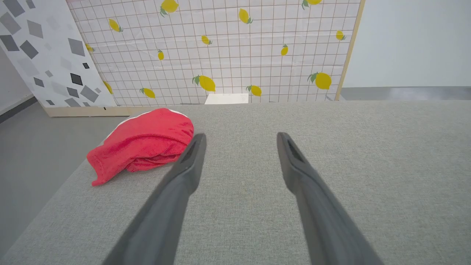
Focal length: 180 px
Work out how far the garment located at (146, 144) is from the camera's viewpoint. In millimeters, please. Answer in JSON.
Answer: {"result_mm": 267}
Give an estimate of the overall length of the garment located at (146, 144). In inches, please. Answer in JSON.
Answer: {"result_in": 6.9}
